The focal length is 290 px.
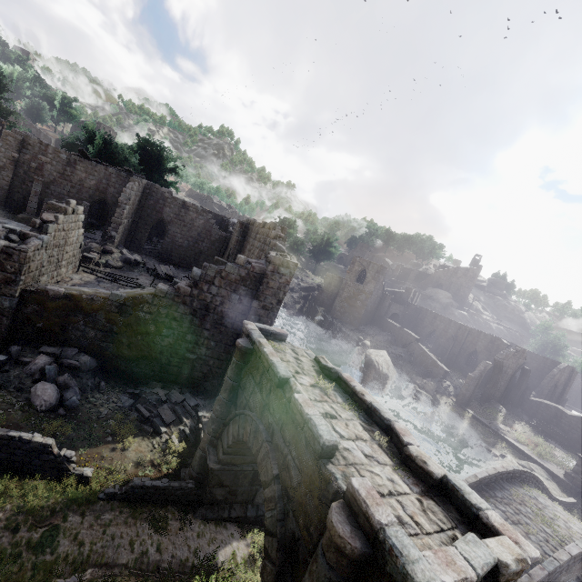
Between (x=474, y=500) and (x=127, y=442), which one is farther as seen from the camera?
(x=127, y=442)

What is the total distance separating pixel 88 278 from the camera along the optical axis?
17.0 metres

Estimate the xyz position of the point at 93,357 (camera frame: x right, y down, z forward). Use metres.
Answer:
(-8.06, 2.72, 11.86)

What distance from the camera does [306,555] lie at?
4.56 metres

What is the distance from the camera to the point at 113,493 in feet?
25.2

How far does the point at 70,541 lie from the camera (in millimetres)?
6484

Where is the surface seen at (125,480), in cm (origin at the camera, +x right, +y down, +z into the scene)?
(-496, 567, 870)

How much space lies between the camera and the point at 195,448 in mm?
11133

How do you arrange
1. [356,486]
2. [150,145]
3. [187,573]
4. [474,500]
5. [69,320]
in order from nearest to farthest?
[356,486] → [474,500] → [187,573] → [69,320] → [150,145]

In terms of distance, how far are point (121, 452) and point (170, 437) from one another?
1.68m

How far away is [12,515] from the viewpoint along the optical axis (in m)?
6.37

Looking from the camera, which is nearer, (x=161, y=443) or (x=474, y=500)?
(x=474, y=500)

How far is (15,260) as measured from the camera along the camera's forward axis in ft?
33.6

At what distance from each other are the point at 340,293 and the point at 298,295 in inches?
352

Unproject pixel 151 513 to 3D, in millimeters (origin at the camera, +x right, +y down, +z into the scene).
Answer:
(-3809, 6068, 7941)

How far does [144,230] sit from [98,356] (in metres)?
20.2

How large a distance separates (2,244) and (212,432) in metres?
9.62

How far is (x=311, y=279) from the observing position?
248 feet

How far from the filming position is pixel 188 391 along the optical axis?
1327cm

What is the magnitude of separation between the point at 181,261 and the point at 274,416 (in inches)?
1082

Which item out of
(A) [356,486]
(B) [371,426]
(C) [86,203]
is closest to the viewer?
(A) [356,486]

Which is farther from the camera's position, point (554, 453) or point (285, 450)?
point (554, 453)

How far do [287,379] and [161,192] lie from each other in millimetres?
28017
